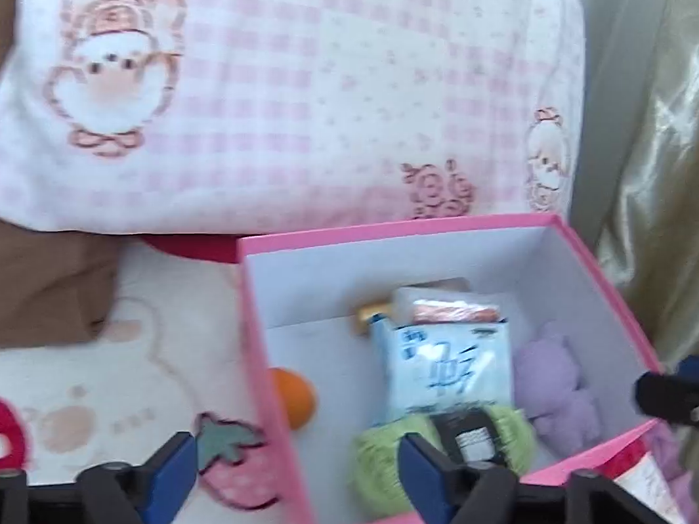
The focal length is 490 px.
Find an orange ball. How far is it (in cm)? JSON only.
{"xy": [294, 389], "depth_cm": 35.3}
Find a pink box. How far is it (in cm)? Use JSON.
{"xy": [305, 282], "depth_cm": 37.9}
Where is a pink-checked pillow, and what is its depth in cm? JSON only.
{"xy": [221, 77], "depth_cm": 34.2}
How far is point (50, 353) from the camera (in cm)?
38.0
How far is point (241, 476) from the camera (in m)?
0.34
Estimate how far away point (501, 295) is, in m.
0.46
